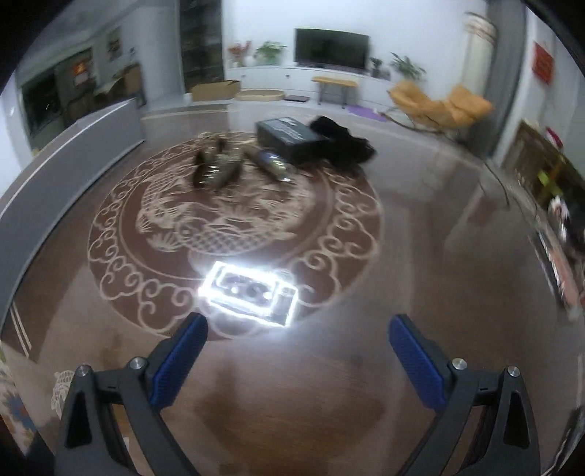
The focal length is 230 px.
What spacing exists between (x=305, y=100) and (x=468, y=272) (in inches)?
103.04

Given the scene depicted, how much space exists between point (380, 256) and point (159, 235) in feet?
0.612

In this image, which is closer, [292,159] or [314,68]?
[292,159]

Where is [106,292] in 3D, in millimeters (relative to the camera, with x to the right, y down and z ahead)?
(-154, 34, 133)

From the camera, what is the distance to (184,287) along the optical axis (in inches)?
5.63

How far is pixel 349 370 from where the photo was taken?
0.114 metres

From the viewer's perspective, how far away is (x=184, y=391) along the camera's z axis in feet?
0.327

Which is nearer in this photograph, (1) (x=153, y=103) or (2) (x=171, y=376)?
(2) (x=171, y=376)

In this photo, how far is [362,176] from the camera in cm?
23.6

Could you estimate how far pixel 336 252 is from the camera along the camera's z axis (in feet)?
0.549

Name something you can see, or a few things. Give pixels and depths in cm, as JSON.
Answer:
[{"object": "round carp-pattern inlay", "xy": [234, 223], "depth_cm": 18.3}, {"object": "black box", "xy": [289, 136], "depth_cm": 22.2}, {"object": "glossy brown table", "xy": [421, 227], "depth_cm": 19.0}]

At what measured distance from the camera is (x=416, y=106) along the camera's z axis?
120.9cm

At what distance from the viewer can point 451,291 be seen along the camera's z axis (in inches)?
5.76

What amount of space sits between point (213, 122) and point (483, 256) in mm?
459

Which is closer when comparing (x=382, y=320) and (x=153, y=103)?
(x=382, y=320)

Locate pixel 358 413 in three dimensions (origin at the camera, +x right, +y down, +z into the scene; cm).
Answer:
(3.5, 9.0, 9.7)

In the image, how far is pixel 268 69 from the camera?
2078 millimetres

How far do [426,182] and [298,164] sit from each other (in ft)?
0.535
